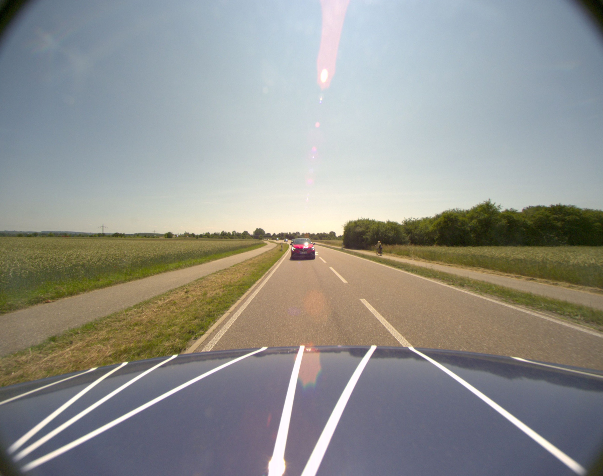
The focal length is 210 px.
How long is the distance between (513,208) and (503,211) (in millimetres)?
1692

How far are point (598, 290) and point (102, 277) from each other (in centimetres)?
2025

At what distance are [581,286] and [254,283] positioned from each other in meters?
13.4

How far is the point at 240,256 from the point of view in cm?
2216

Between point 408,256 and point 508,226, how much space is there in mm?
23025

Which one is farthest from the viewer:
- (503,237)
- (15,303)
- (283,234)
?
(283,234)

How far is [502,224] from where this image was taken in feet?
104

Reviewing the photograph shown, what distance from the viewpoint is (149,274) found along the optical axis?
10.5 metres

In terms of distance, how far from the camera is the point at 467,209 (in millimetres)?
37802

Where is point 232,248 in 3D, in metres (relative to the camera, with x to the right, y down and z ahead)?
(-9.06, 1.06, 27.24)

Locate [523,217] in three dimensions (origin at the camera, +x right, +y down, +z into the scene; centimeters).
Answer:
(3589, -372, 3436)

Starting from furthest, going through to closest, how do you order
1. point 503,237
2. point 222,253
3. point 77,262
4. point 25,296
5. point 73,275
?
point 503,237
point 222,253
point 77,262
point 73,275
point 25,296

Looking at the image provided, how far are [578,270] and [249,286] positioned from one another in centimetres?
1384

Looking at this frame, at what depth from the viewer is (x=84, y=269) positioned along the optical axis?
31.9 ft

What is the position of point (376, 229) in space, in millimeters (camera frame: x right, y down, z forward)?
(12131, -1774, 34829)

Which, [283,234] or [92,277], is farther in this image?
[283,234]

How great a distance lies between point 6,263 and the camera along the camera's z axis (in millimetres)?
8916

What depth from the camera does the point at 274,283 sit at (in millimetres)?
7995

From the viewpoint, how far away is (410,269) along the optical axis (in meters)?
10.5

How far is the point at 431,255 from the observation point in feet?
62.9

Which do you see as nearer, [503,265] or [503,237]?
[503,265]

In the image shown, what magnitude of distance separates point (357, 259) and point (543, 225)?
122ft

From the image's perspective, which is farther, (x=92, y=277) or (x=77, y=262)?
(x=77, y=262)
